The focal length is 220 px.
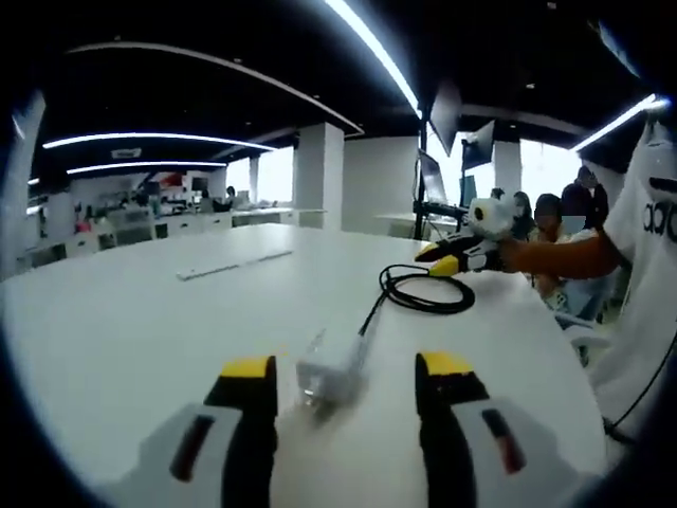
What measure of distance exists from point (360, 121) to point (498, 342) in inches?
199.04

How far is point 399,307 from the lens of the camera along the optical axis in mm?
283

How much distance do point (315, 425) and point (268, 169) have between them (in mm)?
6550

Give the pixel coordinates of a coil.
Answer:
[428,295]

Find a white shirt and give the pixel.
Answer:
(652, 308)

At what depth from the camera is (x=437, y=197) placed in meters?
0.94

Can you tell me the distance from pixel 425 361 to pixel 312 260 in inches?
16.74

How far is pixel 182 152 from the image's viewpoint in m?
4.59

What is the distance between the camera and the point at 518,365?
0.14 meters

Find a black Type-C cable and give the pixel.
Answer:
(367,320)

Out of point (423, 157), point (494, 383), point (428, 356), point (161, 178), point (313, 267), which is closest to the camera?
point (428, 356)

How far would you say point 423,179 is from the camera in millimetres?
846

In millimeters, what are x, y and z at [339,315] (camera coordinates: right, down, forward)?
(-4, 74, 258)

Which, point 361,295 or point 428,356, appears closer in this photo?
point 428,356

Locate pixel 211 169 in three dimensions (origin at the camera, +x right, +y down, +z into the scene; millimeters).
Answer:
(-4167, -2645, 5806)

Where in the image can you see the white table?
(126, 338)

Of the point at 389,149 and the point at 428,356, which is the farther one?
the point at 389,149

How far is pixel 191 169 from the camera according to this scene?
5230 millimetres

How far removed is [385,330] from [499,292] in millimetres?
255

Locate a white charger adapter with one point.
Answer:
(326, 374)

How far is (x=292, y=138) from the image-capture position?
5.12 m

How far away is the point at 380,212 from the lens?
5.19 meters

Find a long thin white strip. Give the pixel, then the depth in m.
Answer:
(233, 266), 0.424 m
